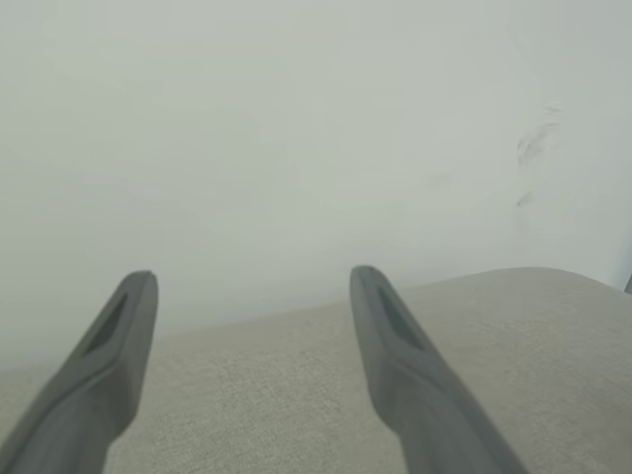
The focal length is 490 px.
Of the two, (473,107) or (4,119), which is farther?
(473,107)

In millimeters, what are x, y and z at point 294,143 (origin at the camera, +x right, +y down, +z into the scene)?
(-26, -106, 557)

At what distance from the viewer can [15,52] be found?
1.255 feet

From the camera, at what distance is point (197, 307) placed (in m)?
0.567

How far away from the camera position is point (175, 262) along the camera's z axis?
529 millimetres

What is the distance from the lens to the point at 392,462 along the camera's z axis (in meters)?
0.283

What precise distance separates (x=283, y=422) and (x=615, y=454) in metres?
0.211

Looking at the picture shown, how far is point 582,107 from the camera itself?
0.812 meters

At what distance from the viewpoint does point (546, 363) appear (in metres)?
0.404

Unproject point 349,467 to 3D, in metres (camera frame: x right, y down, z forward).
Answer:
(0.019, 0.130, 0.276)

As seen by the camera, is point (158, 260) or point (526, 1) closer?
point (158, 260)

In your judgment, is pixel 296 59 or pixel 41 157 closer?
pixel 41 157

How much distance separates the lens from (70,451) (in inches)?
2.51

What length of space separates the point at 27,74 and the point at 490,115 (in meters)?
0.581

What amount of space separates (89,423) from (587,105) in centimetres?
91.4

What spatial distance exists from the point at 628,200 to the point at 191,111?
89.1cm

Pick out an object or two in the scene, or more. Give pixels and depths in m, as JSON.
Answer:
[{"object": "white wall", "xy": [138, 105], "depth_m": 0.451}]

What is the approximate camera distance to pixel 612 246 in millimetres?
1035
